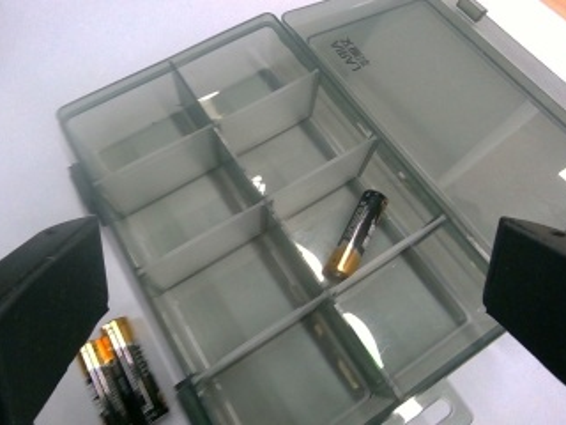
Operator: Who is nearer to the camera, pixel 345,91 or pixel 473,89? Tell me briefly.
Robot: That's pixel 345,91.
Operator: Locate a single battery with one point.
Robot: 356,234
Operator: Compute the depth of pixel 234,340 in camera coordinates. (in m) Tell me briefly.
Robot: The camera is 0.187 metres from pixel 234,340.
